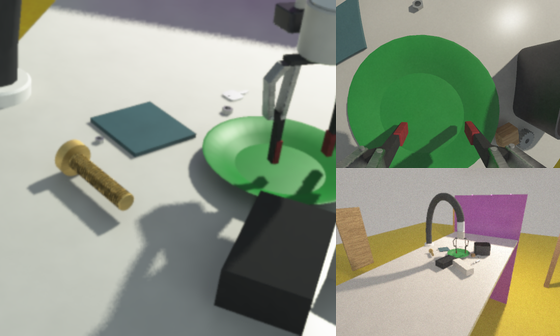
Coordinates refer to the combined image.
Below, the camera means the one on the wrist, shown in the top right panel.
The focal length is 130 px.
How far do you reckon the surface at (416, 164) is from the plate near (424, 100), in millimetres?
Best guess: 91 mm.
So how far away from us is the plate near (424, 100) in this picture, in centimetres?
14.8 cm, roughly.
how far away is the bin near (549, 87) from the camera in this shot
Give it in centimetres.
I'd say 10.1 cm.
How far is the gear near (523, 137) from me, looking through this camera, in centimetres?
15.8 cm, roughly.
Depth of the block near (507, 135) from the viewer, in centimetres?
That's 14.1 cm.
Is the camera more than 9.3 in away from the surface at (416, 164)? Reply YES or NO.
NO.
